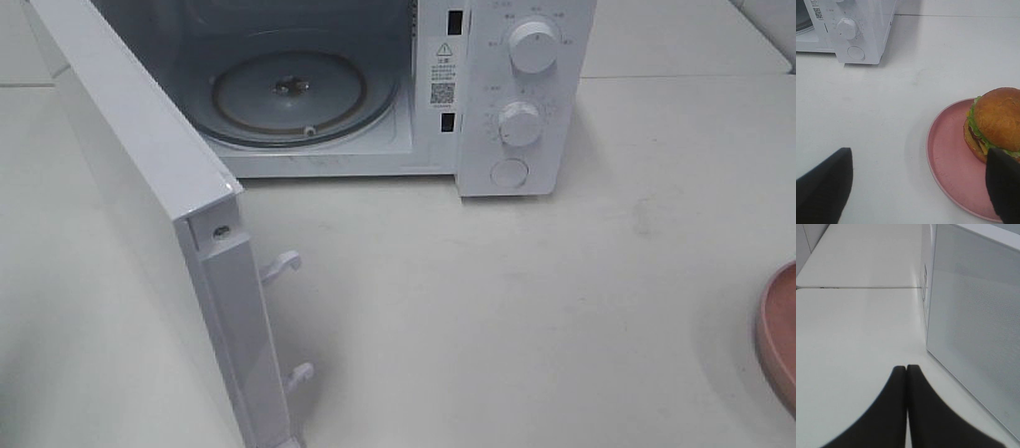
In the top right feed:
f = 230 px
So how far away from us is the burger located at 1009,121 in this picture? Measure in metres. 0.300 metres
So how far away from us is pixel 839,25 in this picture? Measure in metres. 0.434 metres
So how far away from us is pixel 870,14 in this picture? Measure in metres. 0.430 metres
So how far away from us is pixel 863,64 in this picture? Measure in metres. 0.546 metres
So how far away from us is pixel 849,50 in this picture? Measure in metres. 0.498 metres
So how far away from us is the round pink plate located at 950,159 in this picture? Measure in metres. 0.373 metres
